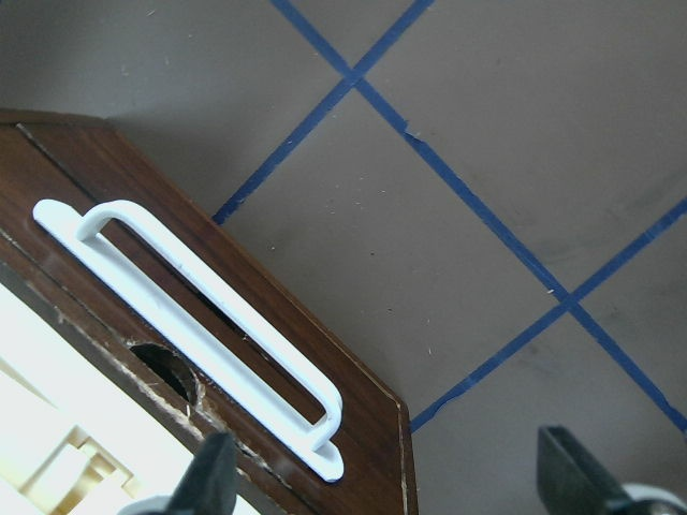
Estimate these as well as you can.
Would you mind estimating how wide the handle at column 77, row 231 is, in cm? around 4.0 cm
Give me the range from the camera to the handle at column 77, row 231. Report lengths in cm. around 24.5 cm
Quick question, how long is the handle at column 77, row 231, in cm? around 16.6 cm
